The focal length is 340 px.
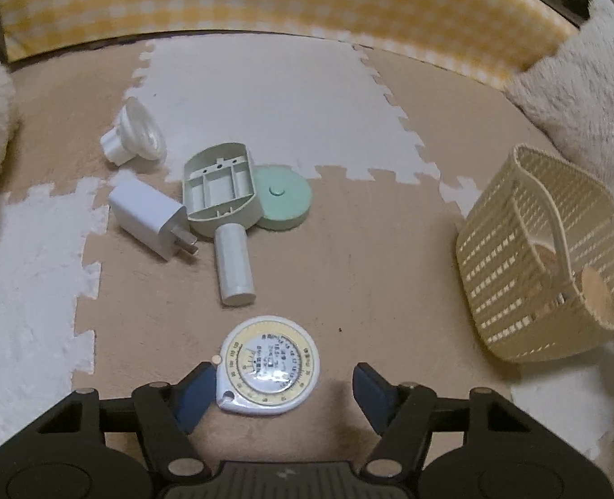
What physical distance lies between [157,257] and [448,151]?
0.304 meters

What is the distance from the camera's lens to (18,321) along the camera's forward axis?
0.492 ft

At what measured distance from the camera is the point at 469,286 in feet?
0.733

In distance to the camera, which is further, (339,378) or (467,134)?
(467,134)

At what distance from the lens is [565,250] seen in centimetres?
13.4

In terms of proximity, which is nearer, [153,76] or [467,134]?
[153,76]

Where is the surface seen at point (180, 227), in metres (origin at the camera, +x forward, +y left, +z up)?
(0.183, 0.072, 0.014)

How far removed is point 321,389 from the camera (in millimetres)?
176

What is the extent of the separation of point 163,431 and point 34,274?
0.591ft

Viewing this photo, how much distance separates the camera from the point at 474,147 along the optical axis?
35.7 cm

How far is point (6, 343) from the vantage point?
14.0 centimetres

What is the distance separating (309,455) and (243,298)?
95mm

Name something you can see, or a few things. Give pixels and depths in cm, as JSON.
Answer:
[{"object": "floor mat", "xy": [375, 256], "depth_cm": 23.3}, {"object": "tape measure", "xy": [269, 365], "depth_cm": 16.2}]

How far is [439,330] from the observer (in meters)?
0.213

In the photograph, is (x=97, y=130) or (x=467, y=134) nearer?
(x=97, y=130)

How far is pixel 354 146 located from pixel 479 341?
19.6 centimetres

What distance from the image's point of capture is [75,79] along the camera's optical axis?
0.950 ft

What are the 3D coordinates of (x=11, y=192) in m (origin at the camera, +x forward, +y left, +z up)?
(0.196, 0.242, 0.058)
